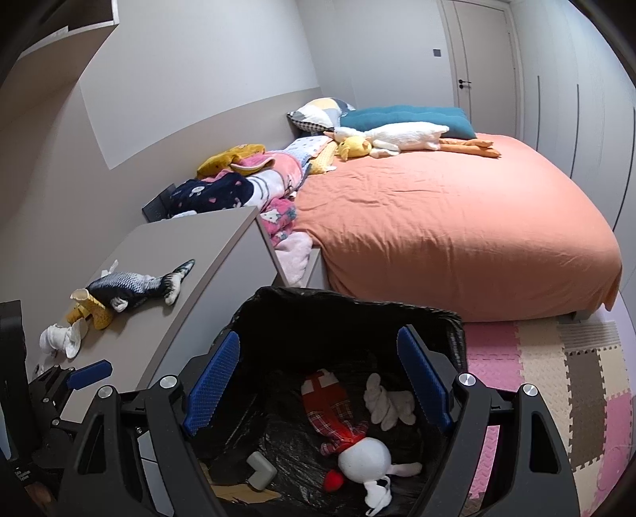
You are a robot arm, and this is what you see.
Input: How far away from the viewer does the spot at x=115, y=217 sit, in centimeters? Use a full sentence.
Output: In this image, the depth of the spot at x=115, y=217 is roughly 55.4 centimeters.
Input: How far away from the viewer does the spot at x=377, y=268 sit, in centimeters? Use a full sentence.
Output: In this image, the depth of the spot at x=377, y=268 is roughly 84.3 centimeters.
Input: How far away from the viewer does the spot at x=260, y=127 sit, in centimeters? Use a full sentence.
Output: In this image, the depth of the spot at x=260, y=127 is roughly 129.2 centimeters.
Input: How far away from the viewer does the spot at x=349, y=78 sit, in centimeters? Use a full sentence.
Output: In this image, the depth of the spot at x=349, y=78 is roughly 214.2 centimeters.
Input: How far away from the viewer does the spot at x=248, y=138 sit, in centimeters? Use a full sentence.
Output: In this image, the depth of the spot at x=248, y=138 is roughly 118.1 centimeters.
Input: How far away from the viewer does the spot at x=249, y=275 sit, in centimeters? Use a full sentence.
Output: In this image, the depth of the spot at x=249, y=275 is roughly 47.2 centimeters.
